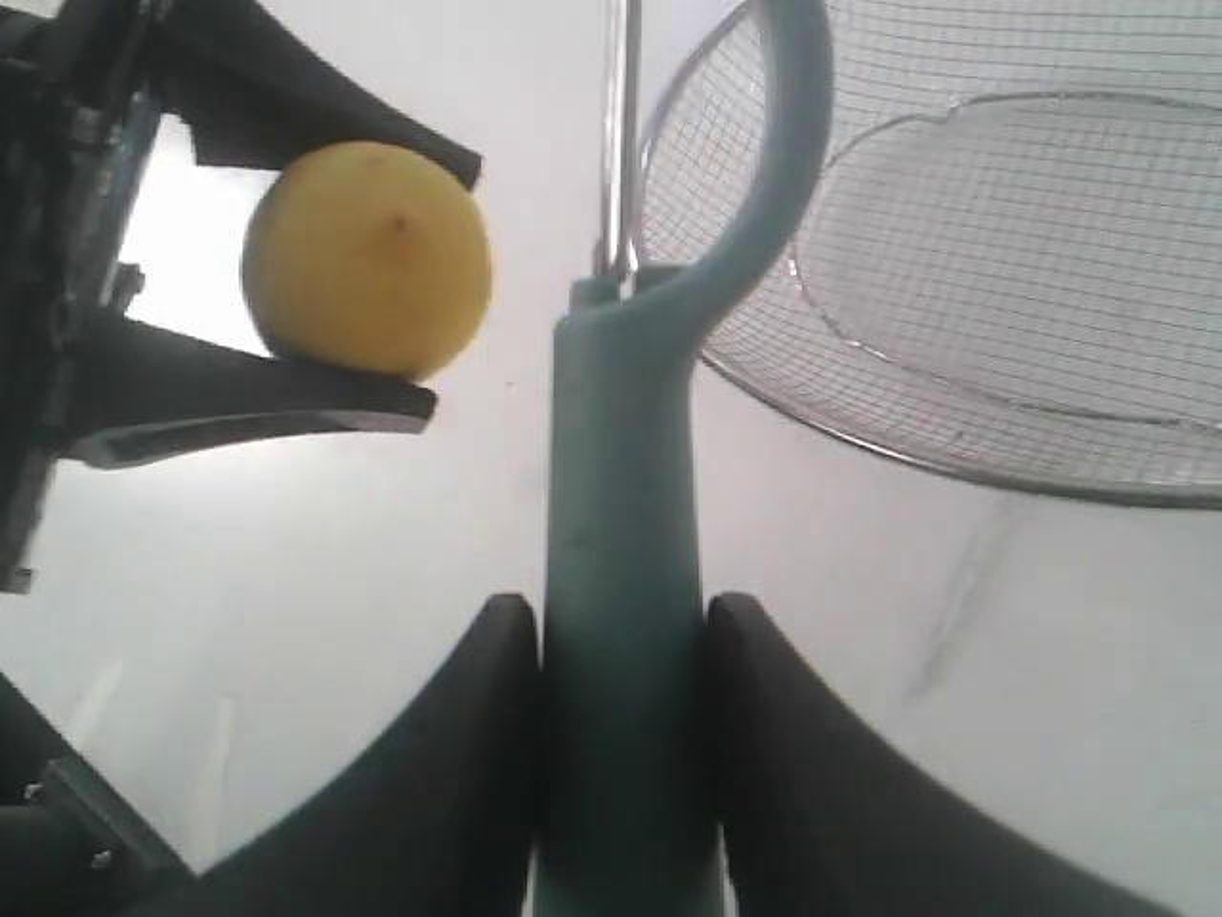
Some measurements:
As far as I can tell, the lemon is 0.20 meters from the camera.
A gripper closing on the lemon needs an opening of about 0.05 meters.
